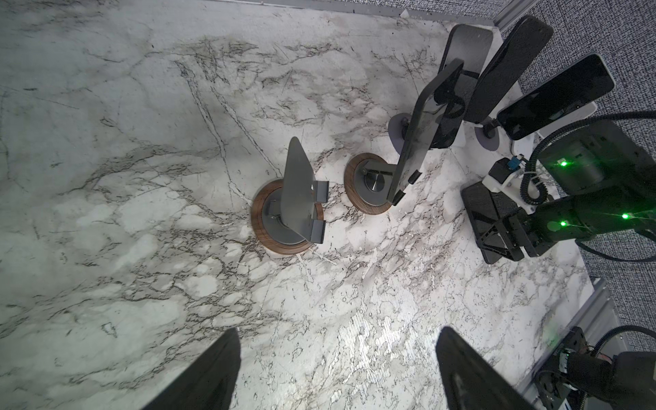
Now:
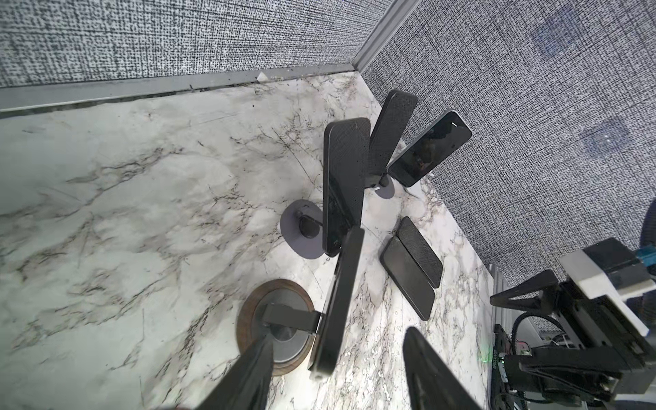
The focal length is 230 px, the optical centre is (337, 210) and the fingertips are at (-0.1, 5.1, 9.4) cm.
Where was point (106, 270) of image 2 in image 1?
[292, 100]
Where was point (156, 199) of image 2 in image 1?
[321, 73]
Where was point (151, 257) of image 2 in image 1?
[313, 104]
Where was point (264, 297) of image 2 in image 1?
[366, 159]
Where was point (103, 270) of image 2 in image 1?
[291, 99]
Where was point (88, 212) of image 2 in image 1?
[290, 66]
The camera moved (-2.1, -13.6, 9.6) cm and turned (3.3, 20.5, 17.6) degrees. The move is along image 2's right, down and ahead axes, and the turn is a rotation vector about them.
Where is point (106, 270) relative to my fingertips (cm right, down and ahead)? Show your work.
In image 1: (292, 100)
Lens distortion: small, but non-square pixels can throw off triangulation
Depth ≈ 19.4 cm
Right of the camera ≈ -19.7 cm
Down from the camera ≈ 4.7 cm
Offset = (right, down, depth) - fingertips = (-19.7, 4.7, 19.4) - (-0.1, 5.1, 9.4) = (-19.6, -0.4, 10.0) cm
Between the fingers? no
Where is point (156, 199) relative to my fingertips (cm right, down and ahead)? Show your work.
In image 1: (321, 73)
Lens distortion: small, but non-square pixels can throw off triangulation
Depth ≈ 23.5 cm
Right of the camera ≈ -18.6 cm
Down from the camera ≈ -1.0 cm
Offset = (right, down, depth) - fingertips = (-18.6, -1.0, 23.5) - (-0.1, 5.1, 9.4) = (-18.5, -6.1, 14.1) cm
Between the fingers? no
